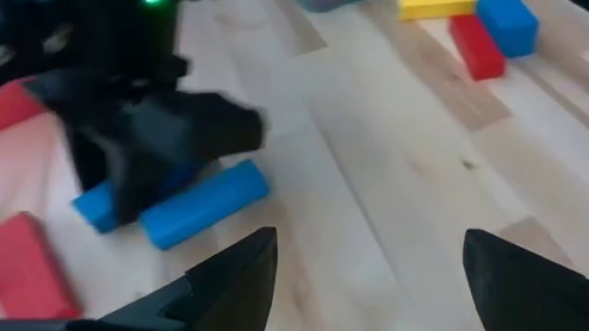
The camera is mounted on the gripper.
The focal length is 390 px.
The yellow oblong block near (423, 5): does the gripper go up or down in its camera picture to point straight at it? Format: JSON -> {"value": "up"}
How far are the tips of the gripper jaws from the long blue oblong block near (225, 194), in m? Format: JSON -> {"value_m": 0.153}
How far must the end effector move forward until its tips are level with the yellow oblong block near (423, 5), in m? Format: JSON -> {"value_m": 0.295}
